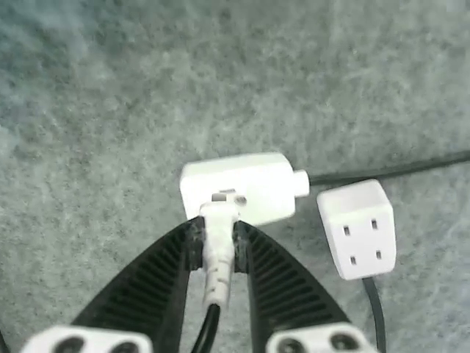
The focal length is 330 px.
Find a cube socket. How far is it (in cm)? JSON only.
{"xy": [358, 229], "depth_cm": 14.8}
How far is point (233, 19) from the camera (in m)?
0.13
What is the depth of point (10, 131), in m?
0.15
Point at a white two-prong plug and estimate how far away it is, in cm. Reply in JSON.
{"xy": [218, 262], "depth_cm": 11.6}
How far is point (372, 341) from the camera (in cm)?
21.3
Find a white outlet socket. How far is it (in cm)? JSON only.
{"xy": [239, 184], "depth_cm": 14.4}
